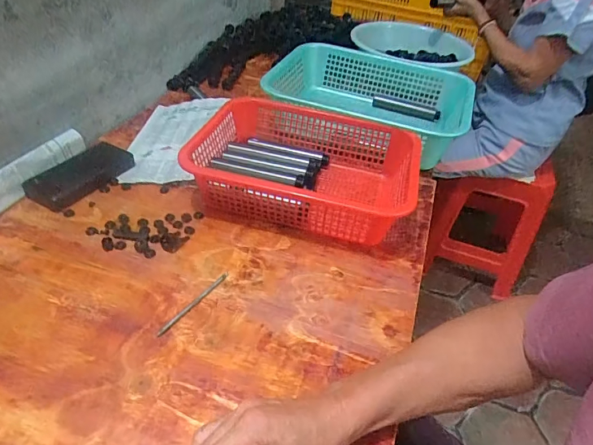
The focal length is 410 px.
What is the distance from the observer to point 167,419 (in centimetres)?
39.5

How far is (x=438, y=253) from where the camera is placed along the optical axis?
1297mm

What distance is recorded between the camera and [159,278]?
0.52 metres

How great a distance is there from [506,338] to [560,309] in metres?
0.06

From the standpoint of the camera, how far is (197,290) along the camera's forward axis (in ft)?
1.69

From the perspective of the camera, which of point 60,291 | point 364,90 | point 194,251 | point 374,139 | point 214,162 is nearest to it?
point 60,291

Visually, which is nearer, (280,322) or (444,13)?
(280,322)

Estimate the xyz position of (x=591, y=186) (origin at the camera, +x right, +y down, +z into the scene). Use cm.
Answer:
(127.8, -15.8, 177.9)

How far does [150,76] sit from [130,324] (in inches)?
22.58

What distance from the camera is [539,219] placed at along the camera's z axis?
47.01 inches

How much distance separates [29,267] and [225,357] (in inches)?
11.02

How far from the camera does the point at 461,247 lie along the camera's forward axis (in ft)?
4.20

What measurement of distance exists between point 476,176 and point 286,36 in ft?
2.12

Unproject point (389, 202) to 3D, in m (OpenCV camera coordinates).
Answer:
(0.143, -0.031, 0.628)

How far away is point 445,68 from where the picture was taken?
2.718ft

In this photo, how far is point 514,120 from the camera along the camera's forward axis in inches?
39.50

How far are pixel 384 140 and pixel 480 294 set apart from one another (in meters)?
0.88

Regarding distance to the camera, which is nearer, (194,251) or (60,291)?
(60,291)

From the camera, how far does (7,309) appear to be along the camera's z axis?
46.7cm

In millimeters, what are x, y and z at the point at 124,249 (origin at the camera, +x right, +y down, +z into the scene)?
(-231, 36, 552)

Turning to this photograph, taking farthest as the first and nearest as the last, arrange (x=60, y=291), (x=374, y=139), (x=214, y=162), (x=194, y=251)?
(x=374, y=139), (x=214, y=162), (x=194, y=251), (x=60, y=291)

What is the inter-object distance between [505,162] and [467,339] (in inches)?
31.58
